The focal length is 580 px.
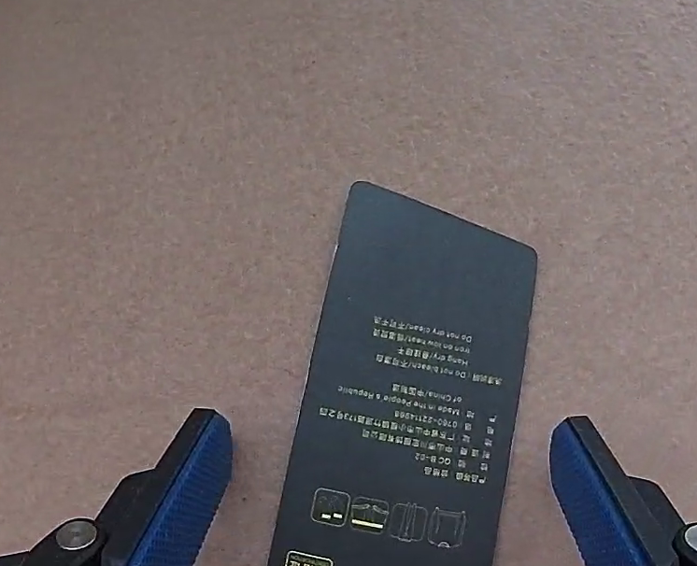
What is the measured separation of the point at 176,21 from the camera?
0.172 m

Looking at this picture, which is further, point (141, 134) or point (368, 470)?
point (141, 134)

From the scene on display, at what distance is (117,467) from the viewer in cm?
13.5

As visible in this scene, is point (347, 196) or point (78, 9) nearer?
point (347, 196)

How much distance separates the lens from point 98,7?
6.86 inches

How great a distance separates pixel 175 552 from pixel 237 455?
0.152ft

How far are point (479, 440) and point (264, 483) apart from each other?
5.4 centimetres

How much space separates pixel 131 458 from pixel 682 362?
0.151 meters

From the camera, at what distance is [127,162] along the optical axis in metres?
0.157

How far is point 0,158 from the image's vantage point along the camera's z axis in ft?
0.520

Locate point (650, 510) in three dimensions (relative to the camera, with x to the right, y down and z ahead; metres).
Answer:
(0.050, 0.039, 0.082)

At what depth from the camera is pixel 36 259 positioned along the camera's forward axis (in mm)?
150

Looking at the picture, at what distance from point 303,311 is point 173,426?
45 millimetres

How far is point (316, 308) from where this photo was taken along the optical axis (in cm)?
14.6

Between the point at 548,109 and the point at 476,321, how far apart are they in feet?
0.233

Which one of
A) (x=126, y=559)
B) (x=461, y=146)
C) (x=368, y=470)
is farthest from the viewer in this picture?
(x=461, y=146)

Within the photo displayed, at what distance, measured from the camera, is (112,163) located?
6.20 inches

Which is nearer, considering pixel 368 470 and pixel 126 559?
pixel 126 559

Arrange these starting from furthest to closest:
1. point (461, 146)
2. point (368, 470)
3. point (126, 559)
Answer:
point (461, 146)
point (368, 470)
point (126, 559)

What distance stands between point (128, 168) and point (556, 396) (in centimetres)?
13.4

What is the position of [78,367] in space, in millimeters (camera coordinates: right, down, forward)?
(-73, 23, 142)

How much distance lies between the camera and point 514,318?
0.145 metres

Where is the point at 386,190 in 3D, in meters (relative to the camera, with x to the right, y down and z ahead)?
(0.010, -0.025, 0.154)
